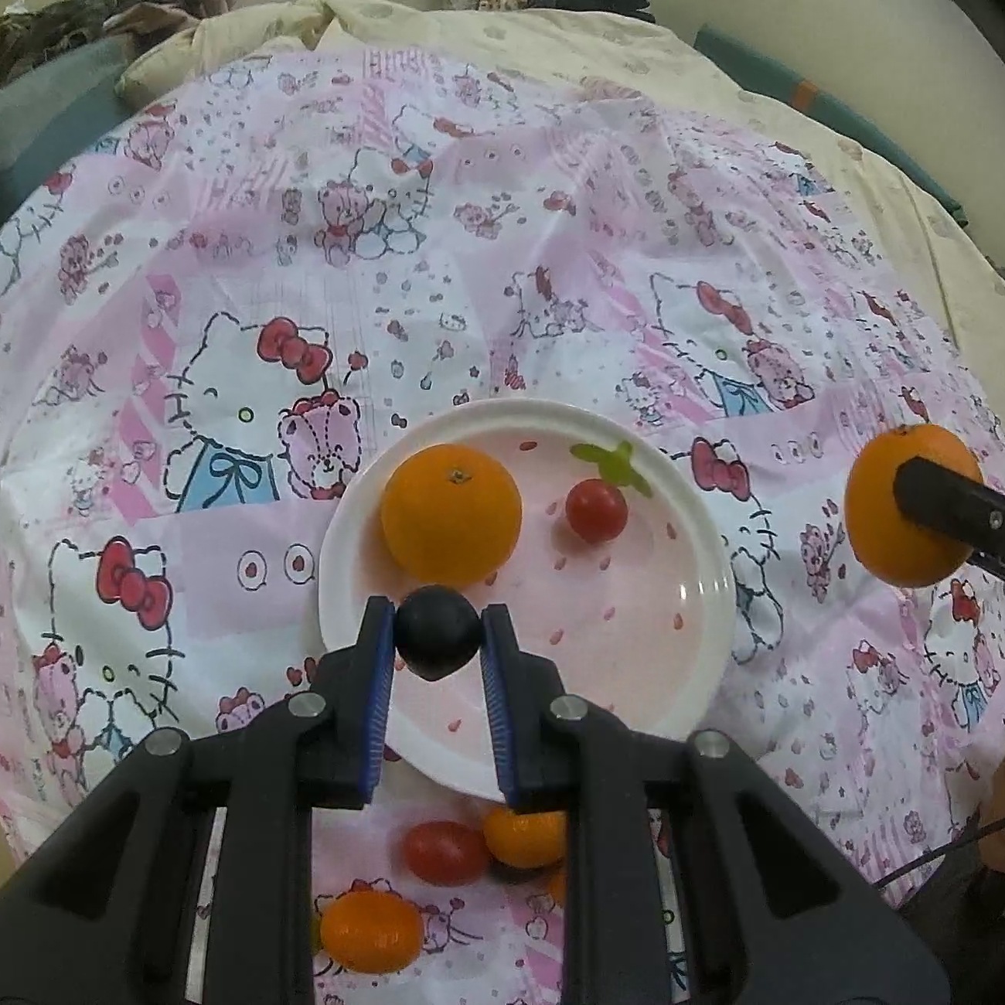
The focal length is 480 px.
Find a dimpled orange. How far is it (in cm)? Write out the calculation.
Pixel: (452, 515)
Opposite edges: (378, 503), (521, 526)
Span in the image = sqrt((521 - 378)^2 + (526 - 503)^2) = 145 px
Physical span ≈ 6.3 cm
Depth = focal length * physical span / span in the image = 480 * 6.3 / 145 = 20.9 cm
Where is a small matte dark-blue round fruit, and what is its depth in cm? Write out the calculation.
Pixel: (438, 631)
Opposite edges: (410, 595), (462, 667)
Span in the image = sqrt((462 - 410)^2 + (667 - 595)^2) = 89 px
Physical span ≈ 2.1 cm
Depth = focal length * physical span / span in the image = 480 * 2.1 / 89 = 11.3 cm
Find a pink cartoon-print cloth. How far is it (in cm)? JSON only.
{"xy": [587, 233], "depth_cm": 32.3}
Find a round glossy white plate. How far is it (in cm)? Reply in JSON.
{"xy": [703, 588], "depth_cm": 21.2}
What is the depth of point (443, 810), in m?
0.18
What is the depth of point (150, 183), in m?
0.28
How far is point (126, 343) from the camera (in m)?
0.24
